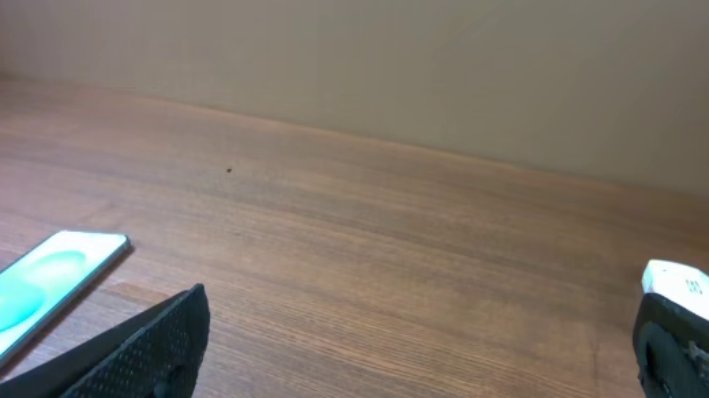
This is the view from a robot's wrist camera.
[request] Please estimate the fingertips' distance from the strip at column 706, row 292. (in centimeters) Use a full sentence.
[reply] Right now, the strip at column 706, row 292 is 30.9 centimeters from the gripper tips.
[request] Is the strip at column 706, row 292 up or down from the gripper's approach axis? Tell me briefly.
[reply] Move down.
